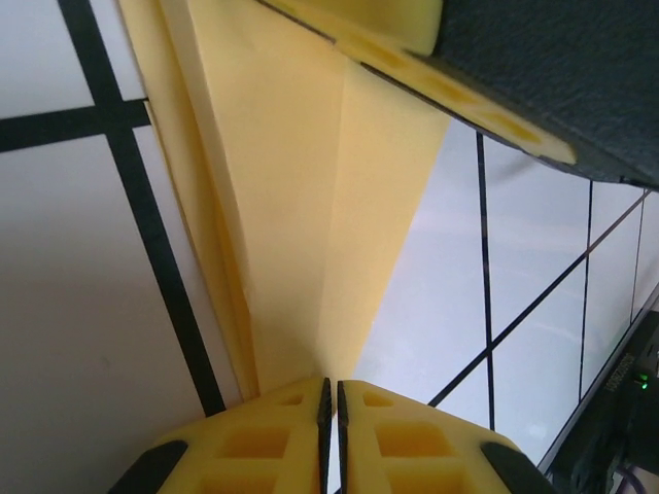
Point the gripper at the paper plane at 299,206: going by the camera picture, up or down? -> Up
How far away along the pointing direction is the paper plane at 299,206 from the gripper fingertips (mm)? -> 9 mm
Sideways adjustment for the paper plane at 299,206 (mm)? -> Left: 7 mm
